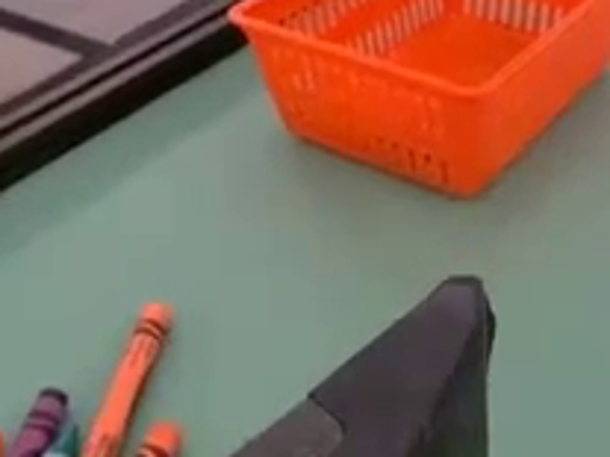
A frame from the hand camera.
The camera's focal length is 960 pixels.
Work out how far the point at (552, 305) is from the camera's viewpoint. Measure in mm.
315 mm or so.
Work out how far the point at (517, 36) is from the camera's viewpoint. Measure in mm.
454 mm or so.
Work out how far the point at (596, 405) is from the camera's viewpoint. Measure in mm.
279 mm or so.
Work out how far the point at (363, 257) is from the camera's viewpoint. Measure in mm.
345 mm or so.
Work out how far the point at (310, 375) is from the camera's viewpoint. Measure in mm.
302 mm or so.
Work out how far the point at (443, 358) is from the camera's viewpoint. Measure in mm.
84 mm or so.
